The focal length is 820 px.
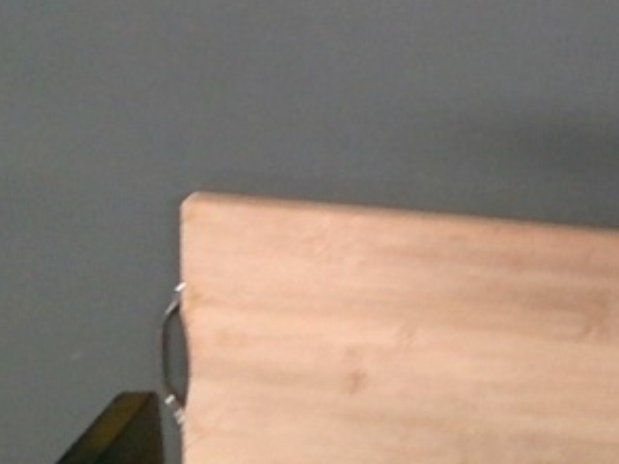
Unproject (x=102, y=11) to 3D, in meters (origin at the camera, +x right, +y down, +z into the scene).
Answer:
(-0.128, -0.138, 0.527)

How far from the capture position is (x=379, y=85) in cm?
50.6

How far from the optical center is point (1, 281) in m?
0.611

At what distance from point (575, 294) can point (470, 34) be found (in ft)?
0.590

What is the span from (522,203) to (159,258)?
0.806 ft

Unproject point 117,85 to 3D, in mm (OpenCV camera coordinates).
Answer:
(-120, -95, 542)

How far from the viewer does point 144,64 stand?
0.533 m

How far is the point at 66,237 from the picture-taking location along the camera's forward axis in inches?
23.18

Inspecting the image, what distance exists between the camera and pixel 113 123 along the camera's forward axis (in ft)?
1.811

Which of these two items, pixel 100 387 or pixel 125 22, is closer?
pixel 125 22

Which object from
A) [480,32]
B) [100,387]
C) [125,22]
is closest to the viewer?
[480,32]

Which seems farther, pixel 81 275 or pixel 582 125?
pixel 81 275

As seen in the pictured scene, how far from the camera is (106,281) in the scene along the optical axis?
23.41 inches

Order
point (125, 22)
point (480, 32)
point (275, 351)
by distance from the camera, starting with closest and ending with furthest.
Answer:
point (480, 32)
point (125, 22)
point (275, 351)

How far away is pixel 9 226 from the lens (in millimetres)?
595

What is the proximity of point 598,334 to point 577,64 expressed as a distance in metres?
0.177

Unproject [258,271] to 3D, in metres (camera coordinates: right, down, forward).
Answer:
(-0.031, 0.024, 0.556)

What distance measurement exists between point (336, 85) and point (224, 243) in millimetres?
128

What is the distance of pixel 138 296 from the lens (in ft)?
1.948

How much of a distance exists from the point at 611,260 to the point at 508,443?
0.494 feet

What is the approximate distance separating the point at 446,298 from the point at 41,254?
27.6 centimetres

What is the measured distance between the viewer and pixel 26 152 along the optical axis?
0.572 m

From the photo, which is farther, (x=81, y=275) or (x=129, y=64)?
(x=81, y=275)
